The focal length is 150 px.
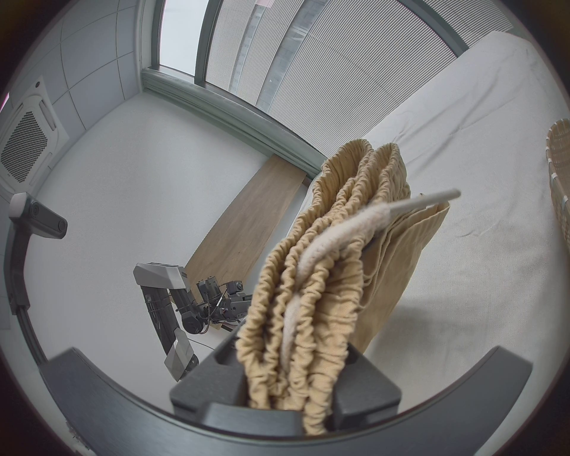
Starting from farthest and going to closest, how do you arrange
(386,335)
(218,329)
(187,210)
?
(187,210)
(218,329)
(386,335)

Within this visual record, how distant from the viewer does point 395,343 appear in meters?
0.18

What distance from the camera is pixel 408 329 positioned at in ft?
0.59

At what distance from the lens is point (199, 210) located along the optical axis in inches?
42.49

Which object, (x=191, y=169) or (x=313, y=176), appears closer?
(x=191, y=169)

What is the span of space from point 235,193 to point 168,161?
0.67 metres

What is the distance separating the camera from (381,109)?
781 millimetres

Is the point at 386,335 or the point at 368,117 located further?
the point at 368,117

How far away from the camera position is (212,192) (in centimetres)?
115.8

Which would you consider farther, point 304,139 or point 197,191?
point 304,139

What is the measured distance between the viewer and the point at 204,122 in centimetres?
129.1

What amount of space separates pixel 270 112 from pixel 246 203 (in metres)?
0.89

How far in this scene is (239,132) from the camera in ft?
4.31

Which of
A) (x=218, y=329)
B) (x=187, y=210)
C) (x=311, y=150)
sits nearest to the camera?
(x=218, y=329)

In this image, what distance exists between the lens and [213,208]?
112.8 cm

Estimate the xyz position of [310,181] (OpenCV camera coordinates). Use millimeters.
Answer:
(253, -465, 1475)

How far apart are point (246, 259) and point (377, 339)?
0.92 m

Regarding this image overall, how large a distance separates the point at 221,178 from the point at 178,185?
0.36 m

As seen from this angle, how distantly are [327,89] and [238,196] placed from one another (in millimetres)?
1059

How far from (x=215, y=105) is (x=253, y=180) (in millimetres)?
832

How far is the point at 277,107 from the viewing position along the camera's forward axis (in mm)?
1137

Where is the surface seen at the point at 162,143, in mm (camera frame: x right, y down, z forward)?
(-1120, -783, 1060)

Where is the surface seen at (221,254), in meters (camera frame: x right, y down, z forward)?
(-0.430, 0.171, 0.989)
